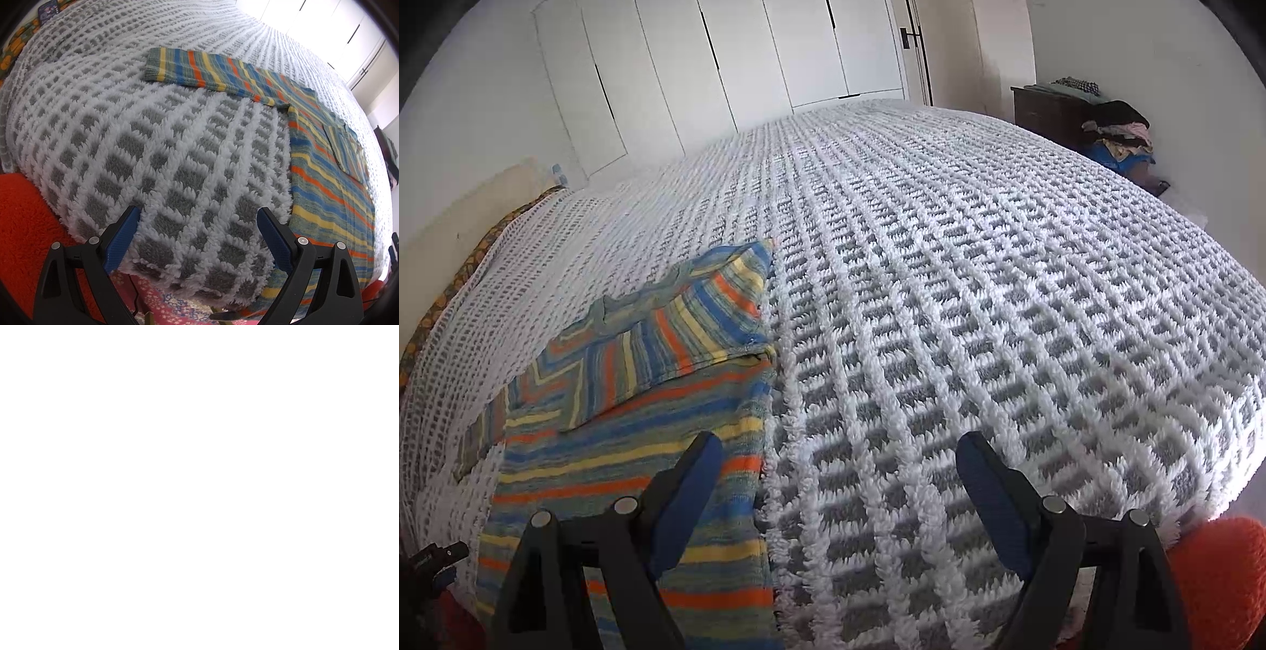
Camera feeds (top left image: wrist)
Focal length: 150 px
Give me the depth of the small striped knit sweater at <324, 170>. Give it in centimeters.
About 17.4 cm.
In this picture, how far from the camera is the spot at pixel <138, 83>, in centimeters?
About 16.7 cm.
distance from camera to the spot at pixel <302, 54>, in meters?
About 0.602 m.
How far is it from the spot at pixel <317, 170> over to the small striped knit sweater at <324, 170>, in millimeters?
About 24 mm.
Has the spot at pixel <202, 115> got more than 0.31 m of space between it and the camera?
No.
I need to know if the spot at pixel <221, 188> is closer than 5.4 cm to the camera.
No.
